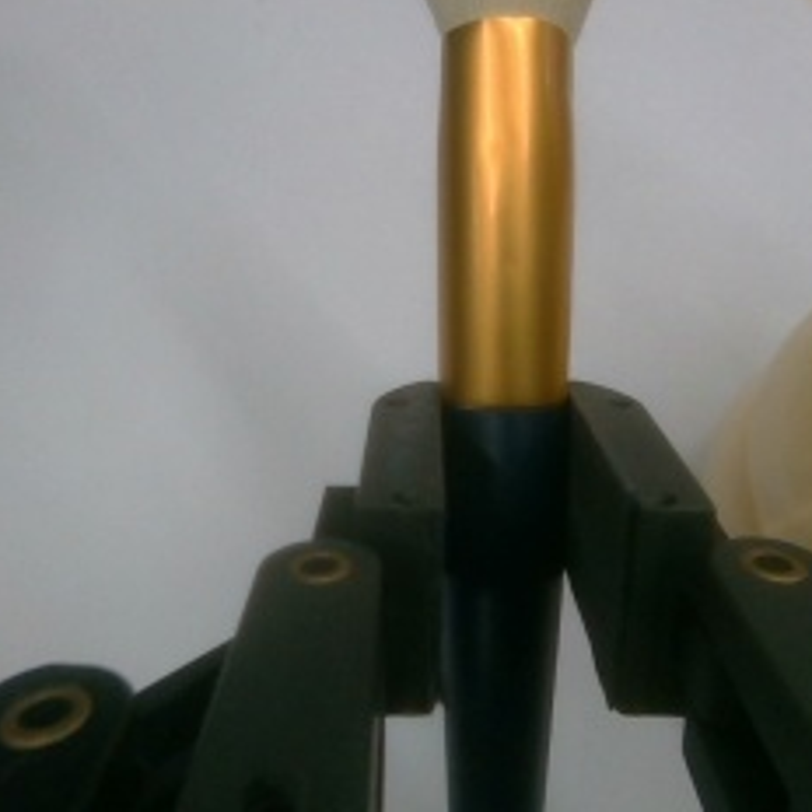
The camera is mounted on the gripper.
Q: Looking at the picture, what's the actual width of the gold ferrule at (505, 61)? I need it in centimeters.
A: 1.3 cm
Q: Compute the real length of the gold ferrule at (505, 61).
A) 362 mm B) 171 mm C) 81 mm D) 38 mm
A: D) 38 mm
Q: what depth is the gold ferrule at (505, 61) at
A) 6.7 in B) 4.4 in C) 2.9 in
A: C) 2.9 in
